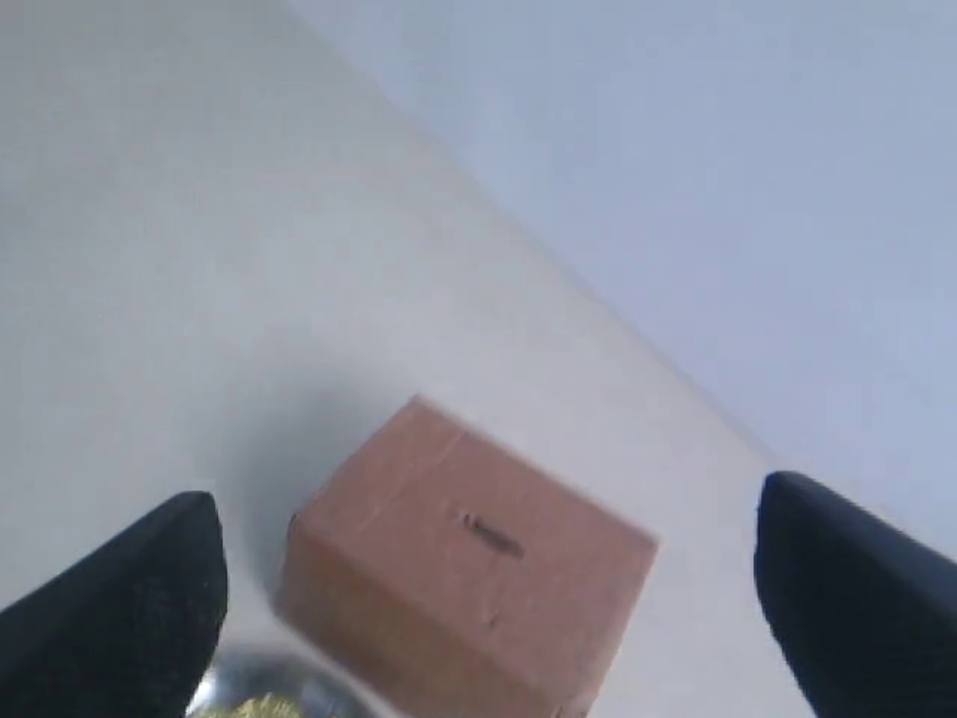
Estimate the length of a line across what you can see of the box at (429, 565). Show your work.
Actual size ≈ 19.5 cm
Endpoints: (314, 497), (605, 670)
Apparent size = √((605 - 314)² + (670 - 497)²) = 339 px
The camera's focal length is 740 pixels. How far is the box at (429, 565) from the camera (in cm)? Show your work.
Distance = focal length × actual size / apparent size = 740 × 19.5 / 339 = 42.6 cm
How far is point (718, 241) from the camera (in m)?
0.684
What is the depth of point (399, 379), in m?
0.697
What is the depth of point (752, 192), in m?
0.644
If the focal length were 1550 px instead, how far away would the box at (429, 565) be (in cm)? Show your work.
Distance = focal length × actual size / apparent size = 1550 × 19.5 / 339 = 89.2 cm
